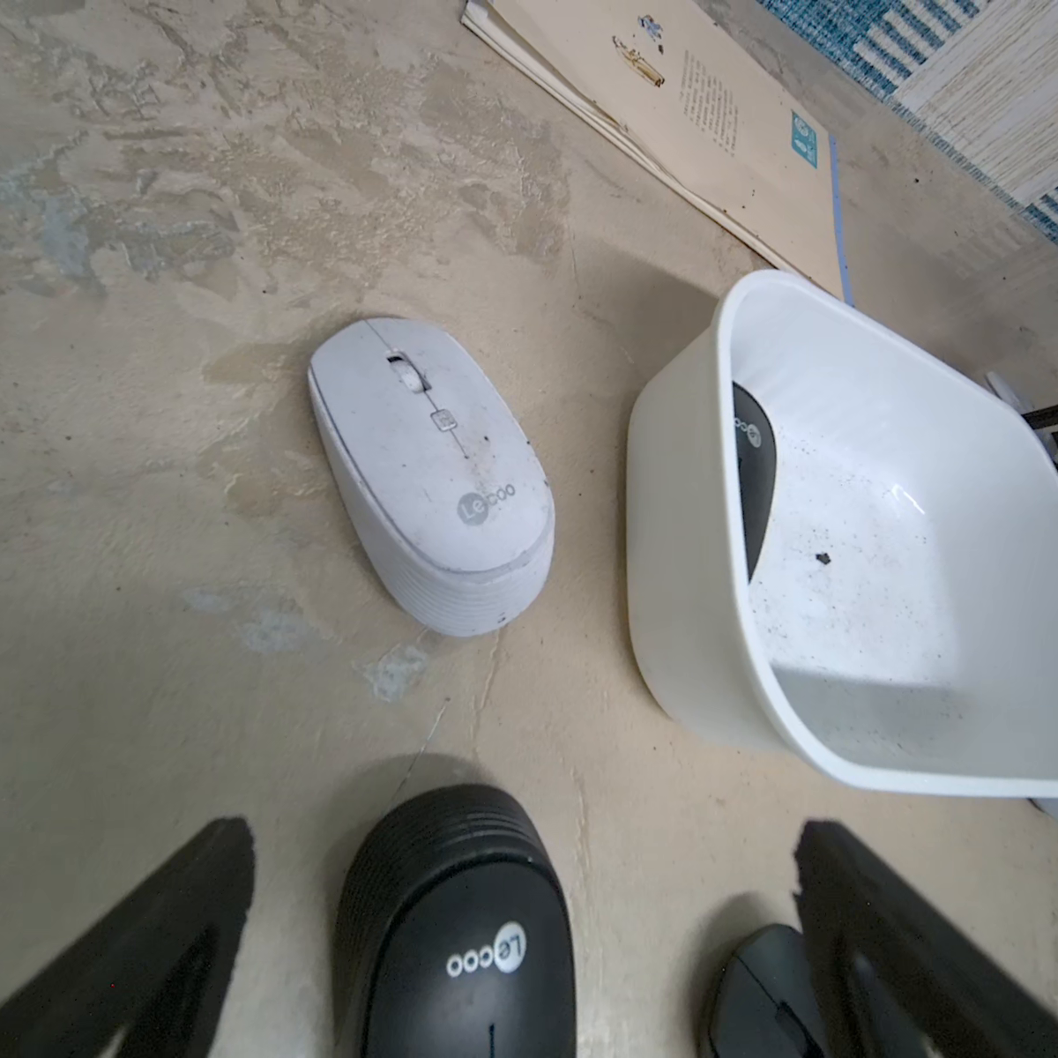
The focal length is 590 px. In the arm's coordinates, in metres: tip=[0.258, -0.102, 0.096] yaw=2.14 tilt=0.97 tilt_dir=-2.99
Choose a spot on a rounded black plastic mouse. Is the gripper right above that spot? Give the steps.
Rounded black plastic mouse: at (456, 972)
Spot straight below the gripper: (402, 821)
Error right in the image ≈ 0.011 m
Error up in the image ≈ -0.028 m
Image right, in the arm's axes = (cos(yaw), sin(yaw)) = (cos(2.14), sin(2.14)) = (-0.539, 0.842)
Image up, in the arm's axes = (-sin(yaw), cos(yaw)) = (-0.842, -0.539)
Move = error right * image right + error up * image up = 0.011 * (-0.539, 0.842) + (-0.028) * (-0.842, -0.539) = (0.018, 0.024) m
New position = tip + move = (0.258, -0.102) + (0.018, 0.024) = (0.276, -0.078) m
Distance to move = sqrt(0.018^2 + 0.024^2) = 0.030 m
Lined up (within 0.02 m)? 0.030 >= 0.02, so no
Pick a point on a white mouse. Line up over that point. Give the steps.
White mouse: at (432, 457)
Spot straight below the gripper: (402, 821)
Error right in the image ≈ -0.004 m
Error up in the image ≈ 0.087 m
Image right, in the arm's axes = (cos(yaw), sin(yaw)) = (cos(2.14), sin(2.14)) = (-0.539, 0.842)
Image up, in the arm's axes = (-sin(yaw), cos(yaw)) = (-0.842, -0.539)
Move = error right * image right + error up * image up = -0.004 * (-0.539, 0.842) + 0.087 * (-0.842, -0.539) = (-0.071, -0.050) m
New position = tip + move = (0.258, -0.102) + (-0.071, -0.050) = (0.187, -0.152) m
Distance to move = sqrt((-0.071)^2 + (-0.050)^2) = 0.087 m
Lined up before moving (within 0.02 m)? 0.087 >= 0.02, so no
